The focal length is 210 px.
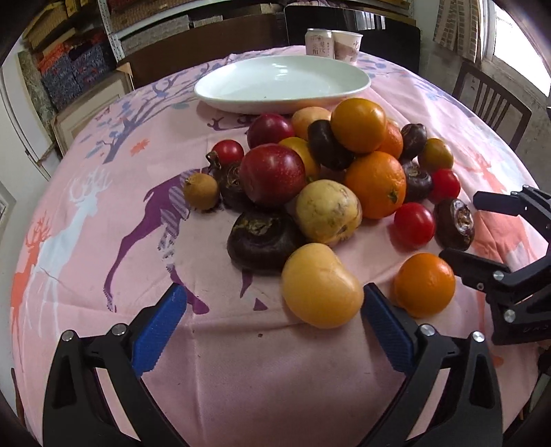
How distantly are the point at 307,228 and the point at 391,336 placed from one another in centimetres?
6.9

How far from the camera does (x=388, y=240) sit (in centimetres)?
13.0

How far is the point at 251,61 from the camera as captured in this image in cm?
31.5

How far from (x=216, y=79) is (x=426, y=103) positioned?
354 mm

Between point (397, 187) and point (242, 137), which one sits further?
point (242, 137)

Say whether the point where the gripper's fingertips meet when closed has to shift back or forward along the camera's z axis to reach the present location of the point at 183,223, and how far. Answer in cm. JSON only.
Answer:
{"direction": "forward", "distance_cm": 2.6}

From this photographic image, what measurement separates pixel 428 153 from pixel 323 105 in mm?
116

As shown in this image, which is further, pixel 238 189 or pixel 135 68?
pixel 135 68

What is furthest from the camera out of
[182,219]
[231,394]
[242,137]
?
[242,137]

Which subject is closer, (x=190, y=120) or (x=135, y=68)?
(x=190, y=120)

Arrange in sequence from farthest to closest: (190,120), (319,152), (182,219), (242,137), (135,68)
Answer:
(135,68) → (190,120) → (242,137) → (182,219) → (319,152)

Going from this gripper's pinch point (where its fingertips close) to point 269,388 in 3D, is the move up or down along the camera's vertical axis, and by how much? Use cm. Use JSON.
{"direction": "down", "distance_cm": 5.1}

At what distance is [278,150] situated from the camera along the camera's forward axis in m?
0.117

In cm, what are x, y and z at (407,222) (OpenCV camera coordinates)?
(8.5, -0.2, 11.3)

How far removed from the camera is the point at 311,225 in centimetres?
10.8

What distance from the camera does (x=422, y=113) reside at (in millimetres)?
218

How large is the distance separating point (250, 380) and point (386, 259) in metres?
0.110

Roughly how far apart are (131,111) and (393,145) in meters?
0.478

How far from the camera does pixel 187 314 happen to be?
0.116m

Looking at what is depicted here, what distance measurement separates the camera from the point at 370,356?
9.1 centimetres

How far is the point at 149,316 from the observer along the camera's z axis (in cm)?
7.6

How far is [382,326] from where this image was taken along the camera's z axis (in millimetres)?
81

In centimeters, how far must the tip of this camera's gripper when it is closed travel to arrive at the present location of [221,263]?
3.5

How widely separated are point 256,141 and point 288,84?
0.636ft

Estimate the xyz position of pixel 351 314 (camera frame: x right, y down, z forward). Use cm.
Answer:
(3.6, 4.0, 8.5)

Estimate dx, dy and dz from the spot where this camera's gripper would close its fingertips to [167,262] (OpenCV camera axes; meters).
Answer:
(-0.075, -0.009, 0.008)

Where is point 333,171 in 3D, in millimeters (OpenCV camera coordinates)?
(44, -40, 146)
